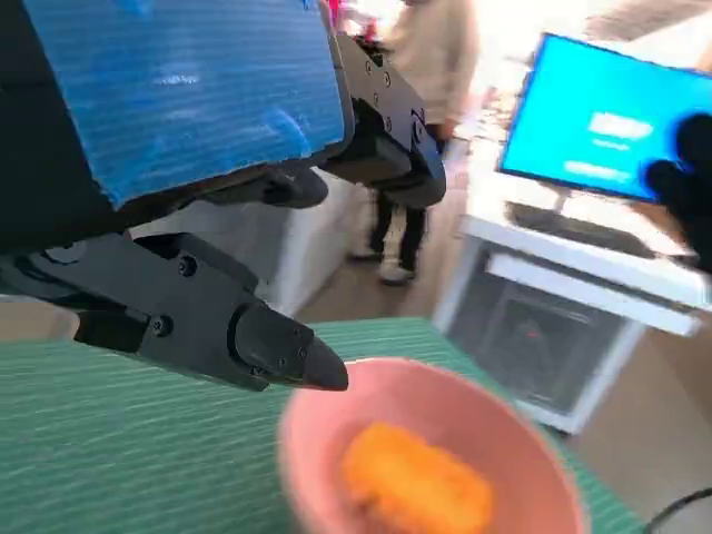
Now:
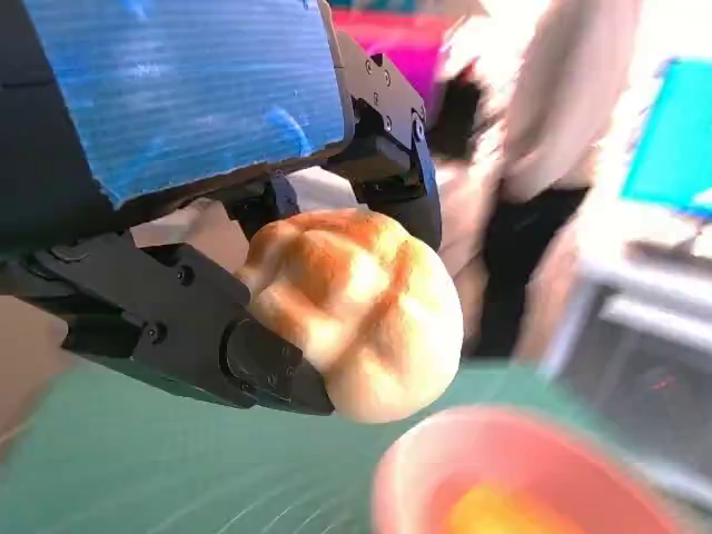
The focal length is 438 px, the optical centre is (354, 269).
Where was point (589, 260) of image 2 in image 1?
[477, 224]
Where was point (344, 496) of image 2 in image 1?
[262, 437]
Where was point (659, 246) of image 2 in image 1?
[534, 209]
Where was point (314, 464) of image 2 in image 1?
[230, 410]
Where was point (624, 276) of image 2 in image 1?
[505, 235]
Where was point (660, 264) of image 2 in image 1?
[535, 224]
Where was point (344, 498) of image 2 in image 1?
[262, 439]
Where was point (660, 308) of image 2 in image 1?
[534, 263]
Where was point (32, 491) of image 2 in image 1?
out of view
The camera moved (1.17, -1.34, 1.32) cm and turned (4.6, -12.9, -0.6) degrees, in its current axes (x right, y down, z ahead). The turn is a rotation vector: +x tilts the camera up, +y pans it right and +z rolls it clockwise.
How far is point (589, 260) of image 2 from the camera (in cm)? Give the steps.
In image 1: (477, 224)
Lens distortion: small
Corrected for the turn = (477, 224) rotated by (-4.6, 12.9, 0.6) degrees = (592, 259)
Shift in x = 592 - 589 = 3 px, too small to triangulate
Depth by eye: about 100.2 cm
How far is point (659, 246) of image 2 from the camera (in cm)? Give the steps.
In image 1: (534, 209)
Lens distortion: small
Corrected for the turn = (534, 209) rotated by (-4.6, 12.9, 0.6) degrees = (662, 242)
Shift in y = 242 - 246 = -4 px, too small to triangulate
Depth by eye: about 113.7 cm
